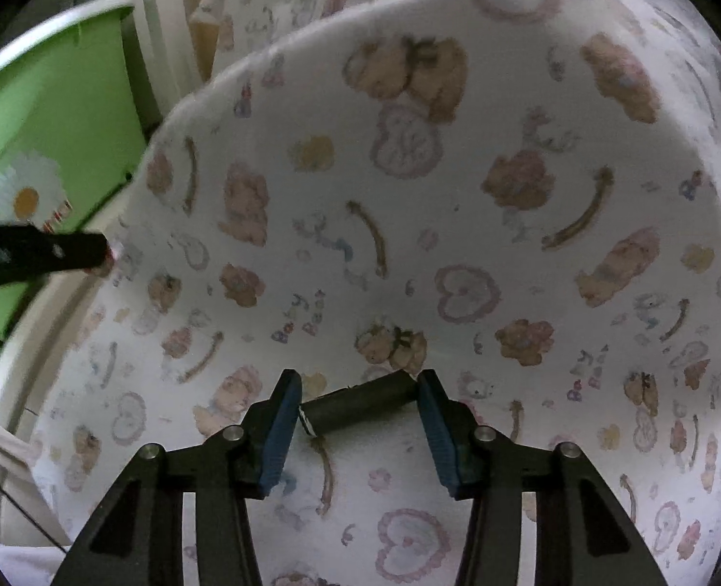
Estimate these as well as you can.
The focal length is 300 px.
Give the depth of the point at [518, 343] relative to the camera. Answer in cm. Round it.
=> It's roughly 14 cm from the lens.
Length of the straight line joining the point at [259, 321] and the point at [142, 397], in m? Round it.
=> My estimate is 0.09 m.
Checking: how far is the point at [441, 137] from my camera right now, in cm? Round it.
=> About 8 cm.
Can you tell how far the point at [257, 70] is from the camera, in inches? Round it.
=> 3 in.
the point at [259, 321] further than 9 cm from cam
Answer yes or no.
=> yes
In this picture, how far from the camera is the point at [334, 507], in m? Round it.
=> The point at [334, 507] sits about 0.10 m away.
